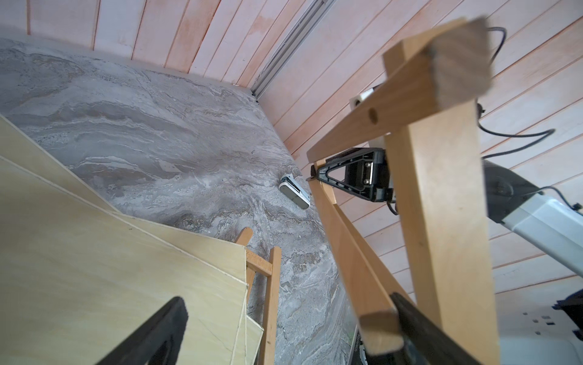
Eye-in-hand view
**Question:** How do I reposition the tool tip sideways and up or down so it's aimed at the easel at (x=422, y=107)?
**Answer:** right: 1.6 inches, then up: 3.2 inches

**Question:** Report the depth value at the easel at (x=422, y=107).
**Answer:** approx. 2.3 inches

